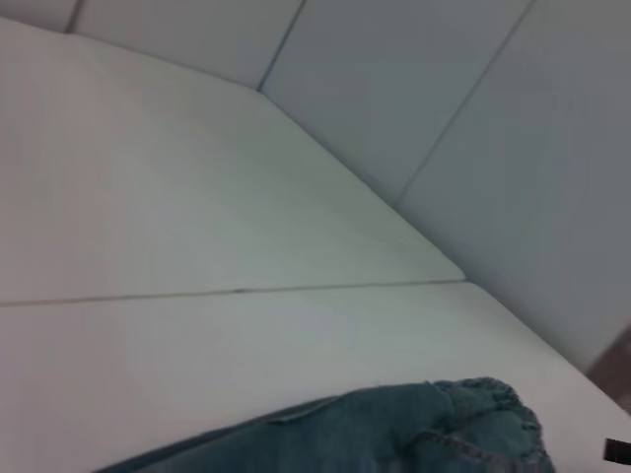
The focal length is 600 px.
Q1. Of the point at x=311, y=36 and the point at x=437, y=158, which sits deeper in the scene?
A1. point at x=311, y=36

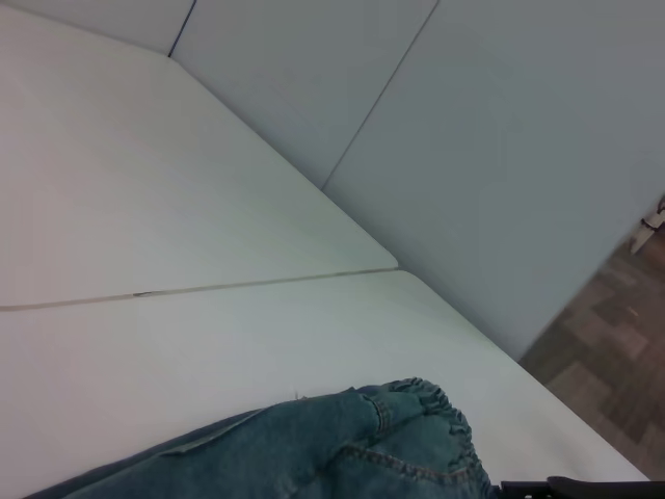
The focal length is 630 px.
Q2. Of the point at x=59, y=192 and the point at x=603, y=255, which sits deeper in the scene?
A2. point at x=603, y=255

